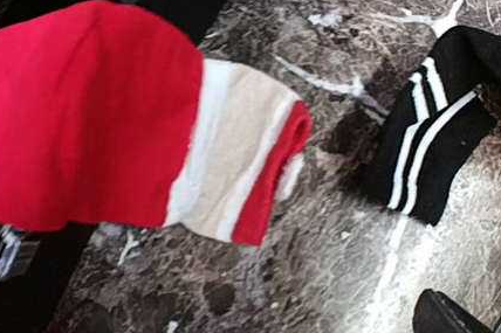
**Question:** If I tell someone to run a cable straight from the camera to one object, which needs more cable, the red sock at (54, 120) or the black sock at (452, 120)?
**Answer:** The black sock

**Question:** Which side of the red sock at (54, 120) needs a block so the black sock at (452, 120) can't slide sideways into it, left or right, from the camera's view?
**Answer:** Right

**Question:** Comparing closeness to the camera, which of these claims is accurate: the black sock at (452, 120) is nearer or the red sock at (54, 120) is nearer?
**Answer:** The red sock is nearer

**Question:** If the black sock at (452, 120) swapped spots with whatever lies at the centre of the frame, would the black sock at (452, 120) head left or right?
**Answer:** Left

